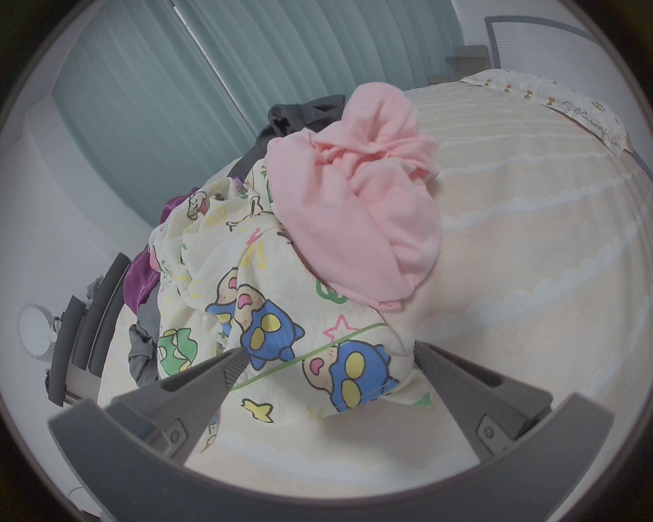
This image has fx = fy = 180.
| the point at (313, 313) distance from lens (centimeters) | 9.3 |
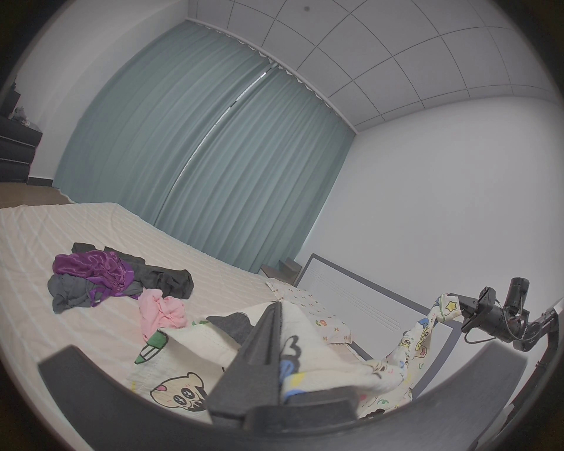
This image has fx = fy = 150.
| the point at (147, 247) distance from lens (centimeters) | 71.7 |
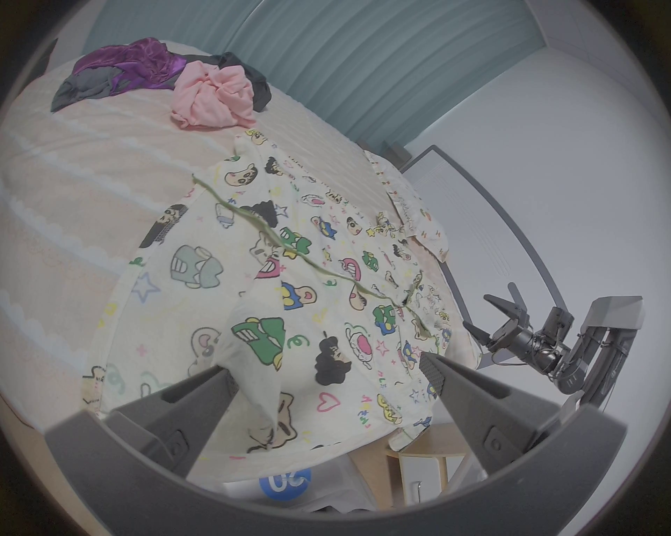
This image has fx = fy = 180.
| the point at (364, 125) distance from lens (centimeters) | 128.7 |
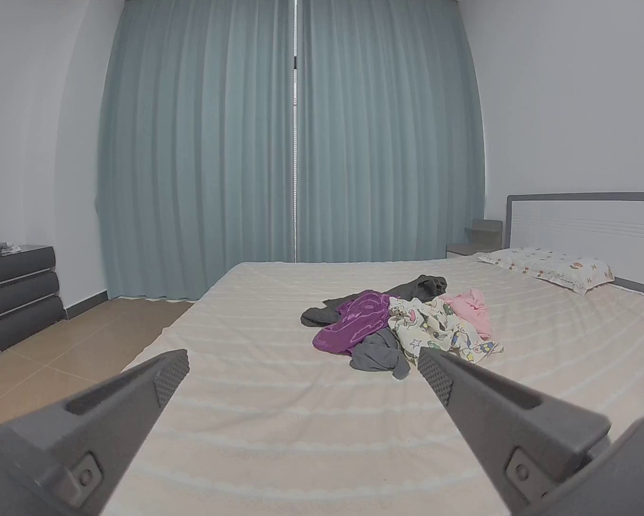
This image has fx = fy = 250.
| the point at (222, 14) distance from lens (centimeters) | 132.3 |
